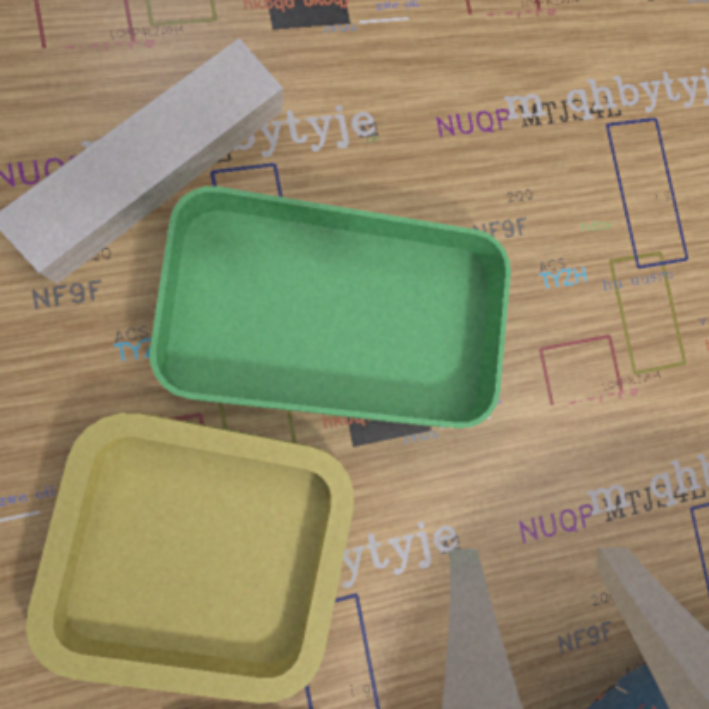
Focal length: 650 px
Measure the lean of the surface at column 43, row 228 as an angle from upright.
90°
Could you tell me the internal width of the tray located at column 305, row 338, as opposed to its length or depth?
7.1 centimetres
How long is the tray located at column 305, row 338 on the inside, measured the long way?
12.0 centimetres
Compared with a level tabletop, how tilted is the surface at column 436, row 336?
0°
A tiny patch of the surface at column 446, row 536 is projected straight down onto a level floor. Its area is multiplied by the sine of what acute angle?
90°
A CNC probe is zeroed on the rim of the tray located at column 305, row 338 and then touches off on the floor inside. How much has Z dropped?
2.1 centimetres
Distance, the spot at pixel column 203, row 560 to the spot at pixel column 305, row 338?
8.9 centimetres
